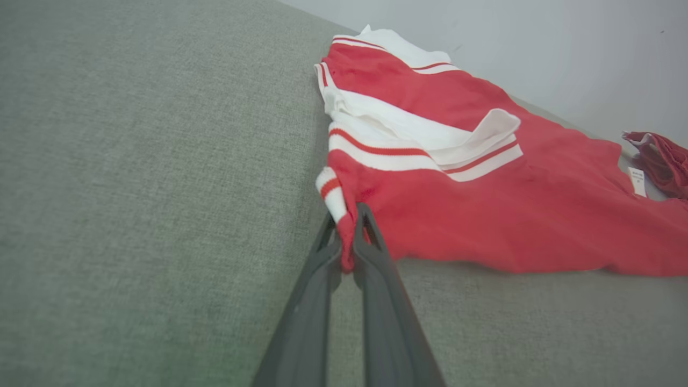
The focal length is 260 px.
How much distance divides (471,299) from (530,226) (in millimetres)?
75

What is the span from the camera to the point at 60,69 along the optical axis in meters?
0.141

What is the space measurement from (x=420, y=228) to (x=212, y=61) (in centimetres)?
18.4

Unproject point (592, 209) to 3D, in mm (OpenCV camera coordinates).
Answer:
(208, 4, 211)

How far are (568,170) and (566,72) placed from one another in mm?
527

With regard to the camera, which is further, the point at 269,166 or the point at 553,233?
the point at 553,233

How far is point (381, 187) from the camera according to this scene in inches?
5.44

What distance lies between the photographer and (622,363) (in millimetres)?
158

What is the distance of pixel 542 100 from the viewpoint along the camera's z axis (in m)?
0.613

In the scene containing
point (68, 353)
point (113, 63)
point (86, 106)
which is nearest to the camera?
point (68, 353)

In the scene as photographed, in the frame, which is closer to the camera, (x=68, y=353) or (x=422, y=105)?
(x=68, y=353)

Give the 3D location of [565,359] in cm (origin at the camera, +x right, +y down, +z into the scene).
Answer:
(12.9, 9.1, 14.5)

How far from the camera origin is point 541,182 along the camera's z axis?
0.204 metres

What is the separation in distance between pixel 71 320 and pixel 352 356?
0.109 metres

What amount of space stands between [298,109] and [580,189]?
23.5 centimetres

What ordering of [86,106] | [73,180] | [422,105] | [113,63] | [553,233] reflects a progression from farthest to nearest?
[422,105], [553,233], [113,63], [86,106], [73,180]

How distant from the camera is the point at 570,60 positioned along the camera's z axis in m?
0.543

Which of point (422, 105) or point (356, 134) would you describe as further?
point (422, 105)

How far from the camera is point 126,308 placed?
96mm

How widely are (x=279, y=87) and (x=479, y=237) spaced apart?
170mm

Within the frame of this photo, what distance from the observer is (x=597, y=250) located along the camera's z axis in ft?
0.629

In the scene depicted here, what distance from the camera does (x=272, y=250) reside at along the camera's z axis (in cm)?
12.4

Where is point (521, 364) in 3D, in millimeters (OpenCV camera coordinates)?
(94, 85, 134)
